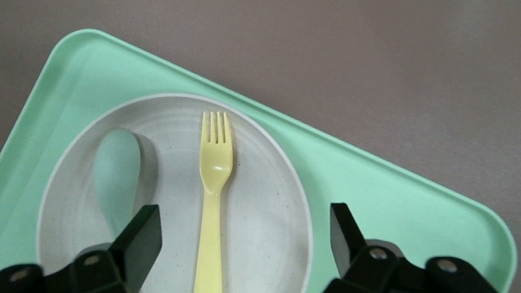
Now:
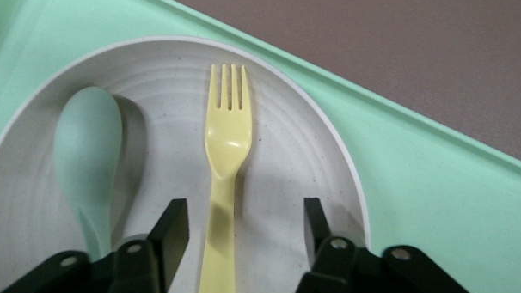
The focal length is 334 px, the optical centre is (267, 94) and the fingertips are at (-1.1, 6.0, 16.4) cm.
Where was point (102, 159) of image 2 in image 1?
[126, 180]
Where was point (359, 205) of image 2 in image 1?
[304, 211]
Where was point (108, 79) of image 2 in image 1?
[130, 122]
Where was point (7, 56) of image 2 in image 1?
[57, 105]
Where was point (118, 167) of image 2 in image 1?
[137, 185]
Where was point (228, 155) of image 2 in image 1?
[215, 176]
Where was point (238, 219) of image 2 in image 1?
[223, 223]
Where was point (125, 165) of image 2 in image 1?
[143, 184]
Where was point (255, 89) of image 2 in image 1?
[235, 128]
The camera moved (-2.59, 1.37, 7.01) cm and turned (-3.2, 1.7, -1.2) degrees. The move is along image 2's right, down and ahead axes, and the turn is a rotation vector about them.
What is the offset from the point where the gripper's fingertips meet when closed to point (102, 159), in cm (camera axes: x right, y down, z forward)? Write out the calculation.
In image 1: (126, 180)
Lens distortion: small
Without the rotation = (126, 180) rotated by (3.2, -1.7, 1.2) degrees = (114, 158)
Shift in x = 114 − 102 = 12 px
Pixels from centre = 114 − 267 = -153 px
Depth = (focal length × move right − pixels from centre × move ahead) / shift = (334 × (-2.59) − (-153) × 7.01) / 12 = (-865.06 − (-1072.53)) / 12 = 207.47 / 12 = 17.3 cm
Right of the camera = (x − centre x) × depth / focal length = (102 − 267) × 17.3 / 334 = -8.5 cm
Down from the camera = (y − centre y) × depth / focal length = (159 − 94) × 17.3 / 334 = 3.4 cm
From the fingertips = (right, down, depth) − fingertips = (-8.5, 3.4, 17.3) − (-1.1, 6.0, 16.4) = (-7.4, -2.6, 0.9) cm
Would the fingertips close on that exact spot? no
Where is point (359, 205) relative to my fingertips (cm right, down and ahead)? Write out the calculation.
In image 1: (304, 211)
Lens distortion: small
Without the rotation = (304, 211) rotated by (3.2, -1.7, 1.2) degrees = (291, 191)
Shift in x = 291 − 359 = -68 px
Pixels from centre = 291 − 267 = 24 px
Depth = (focal length × move right − pixels from centre × move ahead) / shift = (334 × (-2.59) − 24 × 7.01) / (-68) = (-865.06 − 168.24) / (-68) = -1033.3 / (-68) = 15.2 cm
Right of the camera = (x − centre x) × depth / focal length = (359 − 267) × 15.2 / 334 = 4.2 cm
Down from the camera = (y − centre y) × depth / focal length = (205 − 94) × 15.2 / 334 = 5.1 cm
From the fingertips = (right, down, depth) − fingertips = (4.2, 5.1, 15.2) − (-1.1, 6.0, 16.4) = (5.3, -0.9, -1.2) cm
Would the fingertips close on that exact spot? no
